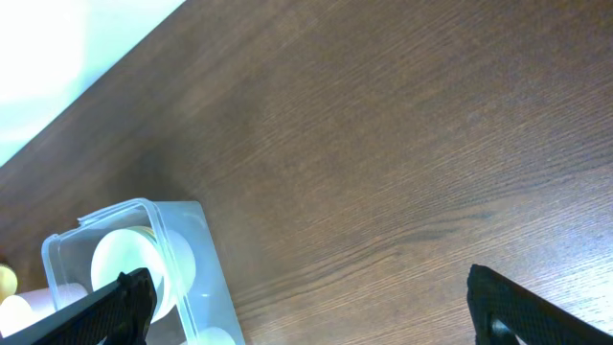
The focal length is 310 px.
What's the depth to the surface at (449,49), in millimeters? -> 317 millimeters
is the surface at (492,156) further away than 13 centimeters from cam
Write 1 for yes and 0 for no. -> 1
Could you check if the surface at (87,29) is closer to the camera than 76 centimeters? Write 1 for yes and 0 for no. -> 1
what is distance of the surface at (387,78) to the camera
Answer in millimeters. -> 338 millimeters
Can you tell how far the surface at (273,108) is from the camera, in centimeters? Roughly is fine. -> 38 centimeters
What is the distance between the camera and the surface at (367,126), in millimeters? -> 345 millimeters
